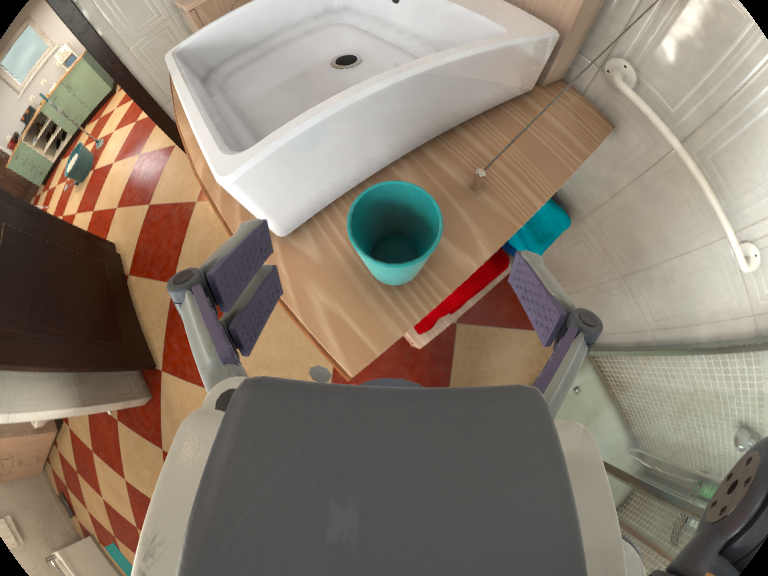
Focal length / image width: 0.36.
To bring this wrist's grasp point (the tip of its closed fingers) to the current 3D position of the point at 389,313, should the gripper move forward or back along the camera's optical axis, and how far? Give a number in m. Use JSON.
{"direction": "forward", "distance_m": 0.157}

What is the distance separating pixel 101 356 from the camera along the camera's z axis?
69.9 centimetres

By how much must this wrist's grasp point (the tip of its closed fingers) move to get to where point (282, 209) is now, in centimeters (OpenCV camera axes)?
(-10.7, -6.6, 12.6)

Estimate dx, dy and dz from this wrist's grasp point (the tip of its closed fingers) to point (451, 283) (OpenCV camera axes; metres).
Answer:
(0.068, 0.009, 0.161)

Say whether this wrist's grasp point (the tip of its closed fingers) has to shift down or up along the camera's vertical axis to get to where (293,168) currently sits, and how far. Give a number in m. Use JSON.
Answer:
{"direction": "up", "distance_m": 0.092}

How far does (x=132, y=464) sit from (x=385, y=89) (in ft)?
6.884

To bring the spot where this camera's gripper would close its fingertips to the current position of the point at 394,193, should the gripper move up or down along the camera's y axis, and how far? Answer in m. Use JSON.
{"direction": "up", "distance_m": 0.066}

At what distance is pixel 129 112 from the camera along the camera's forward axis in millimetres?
1486

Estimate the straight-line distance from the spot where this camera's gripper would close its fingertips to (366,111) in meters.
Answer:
0.165

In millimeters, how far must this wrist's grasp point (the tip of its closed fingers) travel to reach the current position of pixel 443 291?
171

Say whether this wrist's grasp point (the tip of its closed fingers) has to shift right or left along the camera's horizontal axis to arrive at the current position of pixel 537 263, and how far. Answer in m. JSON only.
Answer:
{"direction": "right", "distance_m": 0.066}

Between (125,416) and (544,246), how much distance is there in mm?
2112

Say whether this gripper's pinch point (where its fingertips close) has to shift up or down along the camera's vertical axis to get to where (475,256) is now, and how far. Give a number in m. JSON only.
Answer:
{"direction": "up", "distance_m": 0.022}

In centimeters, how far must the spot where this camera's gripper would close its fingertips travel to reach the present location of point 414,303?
16.3

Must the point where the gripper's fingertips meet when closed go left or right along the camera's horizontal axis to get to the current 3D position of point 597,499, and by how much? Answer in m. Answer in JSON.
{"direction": "right", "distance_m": 0.029}

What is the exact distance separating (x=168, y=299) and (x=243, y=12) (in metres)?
1.295

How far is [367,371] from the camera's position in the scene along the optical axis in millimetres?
1010

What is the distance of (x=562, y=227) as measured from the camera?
58.0 centimetres

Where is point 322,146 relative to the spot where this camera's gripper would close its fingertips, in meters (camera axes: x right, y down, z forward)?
(-0.059, -0.112, 0.086)

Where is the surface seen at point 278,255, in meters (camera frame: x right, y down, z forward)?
(-0.124, -0.038, 0.306)
